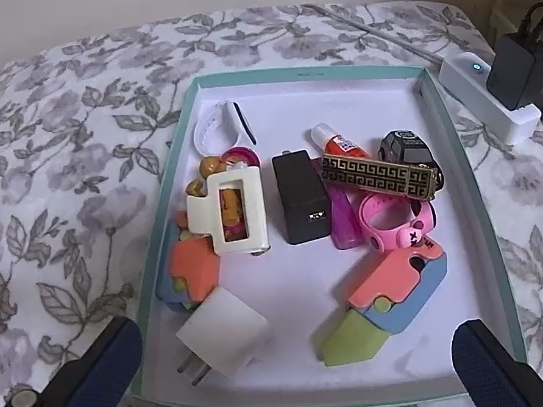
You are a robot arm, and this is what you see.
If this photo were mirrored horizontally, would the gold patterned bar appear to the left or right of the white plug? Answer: Left
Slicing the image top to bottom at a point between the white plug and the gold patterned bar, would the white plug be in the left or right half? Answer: Left
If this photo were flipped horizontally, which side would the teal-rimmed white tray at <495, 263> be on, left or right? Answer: Left
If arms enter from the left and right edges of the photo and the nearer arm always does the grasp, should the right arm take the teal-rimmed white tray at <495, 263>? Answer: Yes
